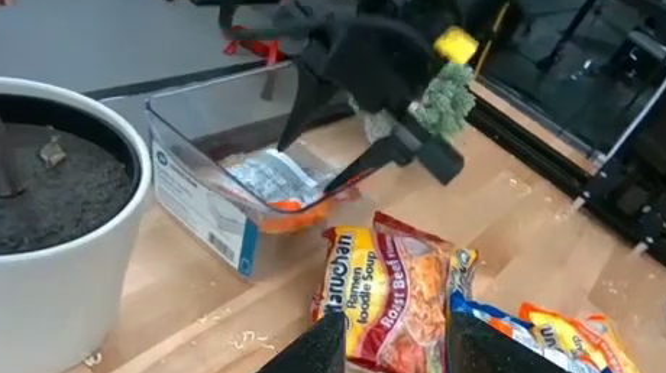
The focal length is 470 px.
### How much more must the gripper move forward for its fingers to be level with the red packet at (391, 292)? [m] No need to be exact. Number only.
0.25

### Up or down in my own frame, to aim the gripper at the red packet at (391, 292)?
down

